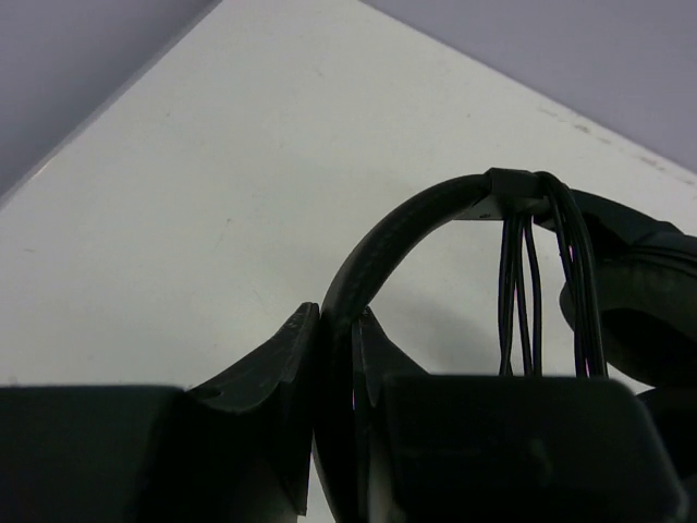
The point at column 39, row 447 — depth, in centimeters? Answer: around 3.2 centimeters
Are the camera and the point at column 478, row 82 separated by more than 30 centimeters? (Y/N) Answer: Y
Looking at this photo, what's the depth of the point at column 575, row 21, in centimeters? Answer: around 38.4 centimeters
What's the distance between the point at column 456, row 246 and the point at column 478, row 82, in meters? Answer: around 0.198 meters
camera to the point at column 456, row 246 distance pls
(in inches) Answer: around 15.5 inches
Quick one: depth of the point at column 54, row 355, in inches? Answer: around 13.5 inches
